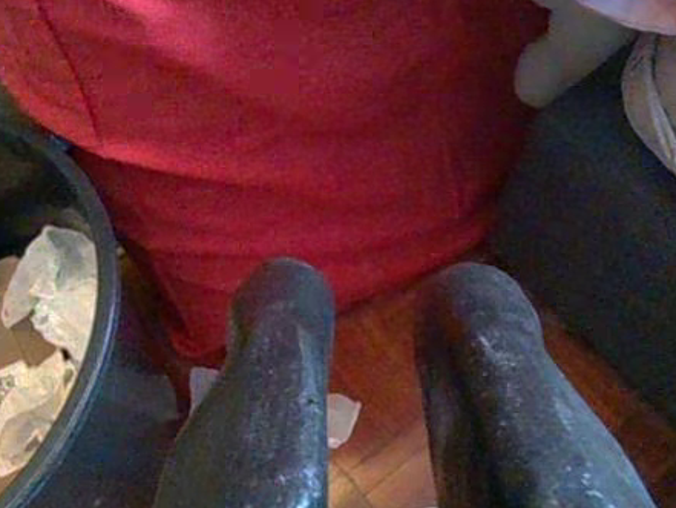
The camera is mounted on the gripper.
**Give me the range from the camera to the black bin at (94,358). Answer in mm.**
294 millimeters

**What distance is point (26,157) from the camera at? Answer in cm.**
38.8 centimeters

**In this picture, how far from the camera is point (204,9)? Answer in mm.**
316 millimeters

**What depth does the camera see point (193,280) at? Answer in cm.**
48.8 centimeters

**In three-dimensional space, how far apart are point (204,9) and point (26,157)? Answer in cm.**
16.0 centimeters

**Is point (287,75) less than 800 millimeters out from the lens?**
Yes

